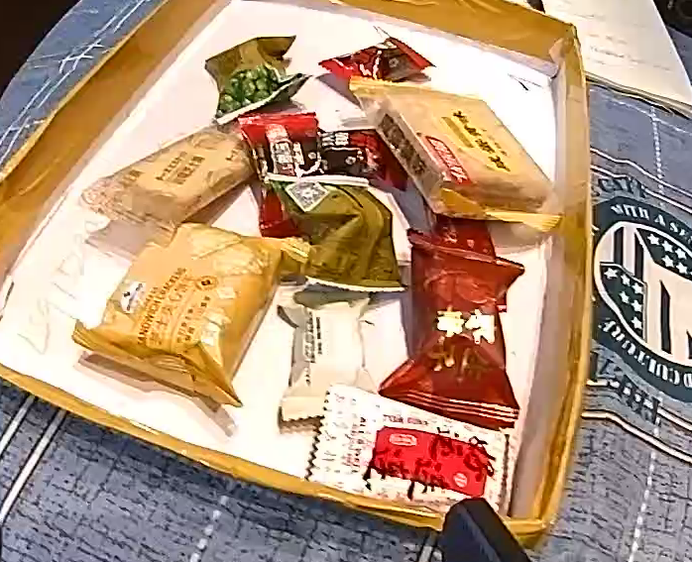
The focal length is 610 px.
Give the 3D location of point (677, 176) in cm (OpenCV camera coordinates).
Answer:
(20.6, -6.7, 33.3)

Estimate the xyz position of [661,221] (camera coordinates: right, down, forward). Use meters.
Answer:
(0.177, -0.036, 0.306)

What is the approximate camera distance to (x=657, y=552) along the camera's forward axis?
200mm

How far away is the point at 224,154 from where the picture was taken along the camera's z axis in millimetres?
265

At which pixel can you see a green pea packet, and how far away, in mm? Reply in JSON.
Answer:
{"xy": [249, 76], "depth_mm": 290}

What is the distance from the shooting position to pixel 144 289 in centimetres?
20.1

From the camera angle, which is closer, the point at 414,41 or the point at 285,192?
the point at 285,192

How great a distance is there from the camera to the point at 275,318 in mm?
234

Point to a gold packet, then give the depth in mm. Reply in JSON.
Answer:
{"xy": [181, 309], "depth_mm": 195}

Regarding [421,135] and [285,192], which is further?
[421,135]

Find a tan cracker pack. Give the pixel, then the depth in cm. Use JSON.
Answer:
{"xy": [462, 151], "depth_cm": 25.8}

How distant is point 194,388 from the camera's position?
0.200 metres

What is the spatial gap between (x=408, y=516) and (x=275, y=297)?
10.9 cm

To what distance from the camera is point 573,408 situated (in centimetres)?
18.5

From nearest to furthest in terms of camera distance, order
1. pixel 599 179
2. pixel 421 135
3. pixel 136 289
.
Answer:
pixel 136 289, pixel 421 135, pixel 599 179

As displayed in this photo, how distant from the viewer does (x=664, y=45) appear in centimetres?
40.8

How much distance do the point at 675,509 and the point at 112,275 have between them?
0.252 meters

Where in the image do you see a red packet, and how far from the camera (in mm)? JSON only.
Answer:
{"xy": [452, 329], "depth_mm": 208}

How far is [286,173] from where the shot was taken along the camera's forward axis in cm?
25.8

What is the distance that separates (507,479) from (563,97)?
225mm

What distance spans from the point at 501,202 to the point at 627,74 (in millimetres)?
216
